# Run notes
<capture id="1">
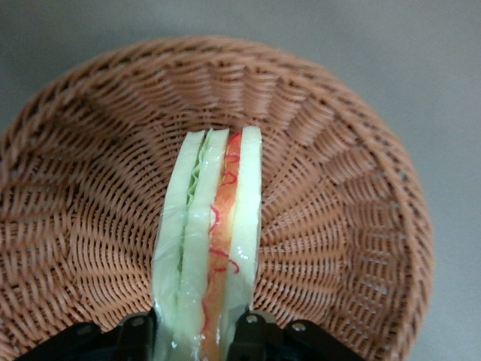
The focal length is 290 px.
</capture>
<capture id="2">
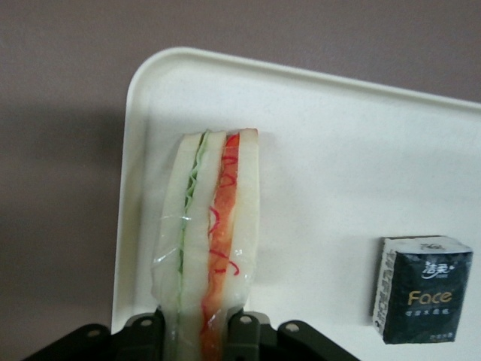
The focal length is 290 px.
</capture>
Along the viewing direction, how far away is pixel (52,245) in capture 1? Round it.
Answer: About 22 centimeters from the camera.
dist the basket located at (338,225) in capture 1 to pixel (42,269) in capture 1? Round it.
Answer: Roughly 22 centimeters.
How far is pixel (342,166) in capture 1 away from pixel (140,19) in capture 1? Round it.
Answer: I get 18 centimeters.
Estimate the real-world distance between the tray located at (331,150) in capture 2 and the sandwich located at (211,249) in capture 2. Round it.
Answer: They're about 12 centimeters apart.
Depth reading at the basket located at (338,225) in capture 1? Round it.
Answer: That's 22 centimeters.
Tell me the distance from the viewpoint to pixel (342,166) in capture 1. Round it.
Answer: I'd say 20 centimeters.
